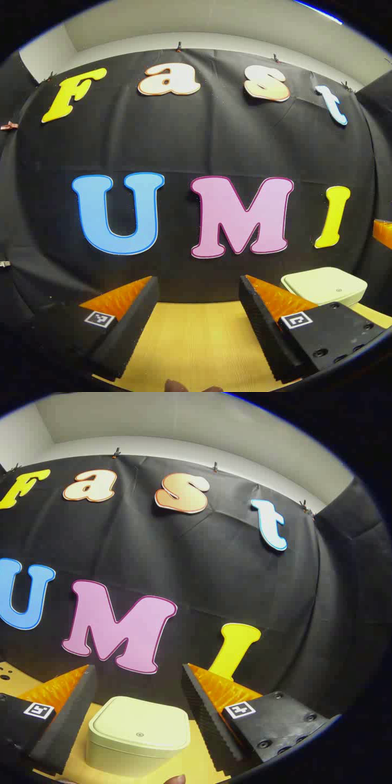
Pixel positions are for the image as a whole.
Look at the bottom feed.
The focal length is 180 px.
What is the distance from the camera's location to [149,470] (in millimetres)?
582

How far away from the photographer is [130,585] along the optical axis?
49.6cm

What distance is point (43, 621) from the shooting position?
427 millimetres

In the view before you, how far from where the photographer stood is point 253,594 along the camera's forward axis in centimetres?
57.3

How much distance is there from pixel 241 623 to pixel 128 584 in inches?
15.25

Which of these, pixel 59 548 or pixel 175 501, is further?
pixel 175 501

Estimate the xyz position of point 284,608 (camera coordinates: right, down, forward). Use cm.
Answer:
(34.4, 8.1, 59.7)

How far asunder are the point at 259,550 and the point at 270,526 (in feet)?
0.490

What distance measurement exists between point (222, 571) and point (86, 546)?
17.93 inches

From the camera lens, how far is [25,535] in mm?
395

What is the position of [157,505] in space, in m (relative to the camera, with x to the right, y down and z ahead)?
(-0.115, -0.340, 0.555)

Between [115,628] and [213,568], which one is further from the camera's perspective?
[213,568]

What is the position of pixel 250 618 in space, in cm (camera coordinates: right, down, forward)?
(18.7, 10.9, 56.0)

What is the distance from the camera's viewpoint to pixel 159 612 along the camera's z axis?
0.503m

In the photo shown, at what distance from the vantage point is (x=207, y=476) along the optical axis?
0.632 meters

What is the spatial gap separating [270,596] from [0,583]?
1.027 metres

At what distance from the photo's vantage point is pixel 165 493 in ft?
1.864

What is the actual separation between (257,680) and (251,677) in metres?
0.043

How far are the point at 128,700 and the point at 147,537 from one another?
21.73 inches

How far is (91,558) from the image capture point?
18.87 inches

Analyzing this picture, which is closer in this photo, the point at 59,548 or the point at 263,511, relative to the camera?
the point at 59,548
